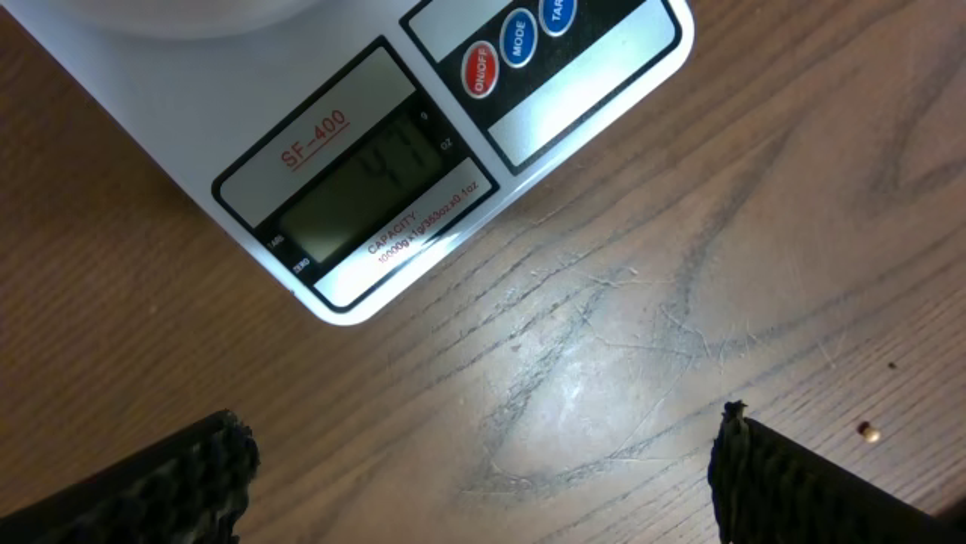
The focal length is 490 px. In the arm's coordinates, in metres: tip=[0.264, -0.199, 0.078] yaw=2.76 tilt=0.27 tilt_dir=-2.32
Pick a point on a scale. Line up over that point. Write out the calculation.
Scale: at (353, 127)
Going straight down, the gripper lands at: (460, 314)
Error right in the image ≈ -0.032 m
Error up in the image ≈ 0.065 m
Image right, in the arm's axes = (cos(yaw), sin(yaw)) = (cos(2.76), sin(2.76)) = (-0.928, 0.372)
Image up, in the arm's axes = (-sin(yaw), cos(yaw)) = (-0.372, -0.928)
Move = error right × image right + error up × image up = -0.032 × (-0.928, 0.372) + 0.065 × (-0.372, -0.928) = (0.006, -0.072) m
New position = tip + move = (0.264, -0.199) + (0.006, -0.072) = (0.270, -0.271) m
Distance to move = √(0.006² + (-0.072)²) = 0.072 m
Lined up before moving (within 0.02 m)? 0.072 ≥ 0.02, so no
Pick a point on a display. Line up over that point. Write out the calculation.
Display: at (387, 173)
Going straight down, the gripper lands at: (460, 314)
Error right in the image ≈ -0.024 m
Error up in the image ≈ 0.051 m
Image right, in the arm's axes = (cos(yaw), sin(yaw)) = (cos(2.76), sin(2.76)) = (-0.928, 0.372)
Image up, in the arm's axes = (-sin(yaw), cos(yaw)) = (-0.372, -0.928)
Move = error right × image right + error up × image up = -0.024 × (-0.928, 0.372) + 0.051 × (-0.372, -0.928) = (0.003, -0.056) m
New position = tip + move = (0.264, -0.199) + (0.003, -0.056) = (0.267, -0.255) m
Distance to move = √(0.003² + (-0.056)²) = 0.056 m
Lined up before moving (within 0.02 m)? 0.056 ≥ 0.02, so no
